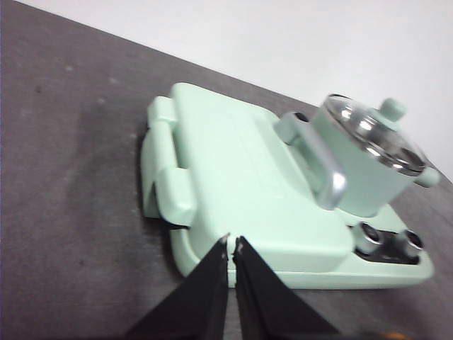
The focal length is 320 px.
Which sideways direction should the gripper take to stay clear of the small steamer? Return JSON.
=> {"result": "left"}
The small steamer stays put; if you carried the flat griddle cover near [241, 176] there, would you move it right or left across the image? Return JSON.
=> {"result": "right"}
To line up sideways with the chrome handle, should the gripper move to the left or to the right? Return JSON.
=> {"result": "right"}
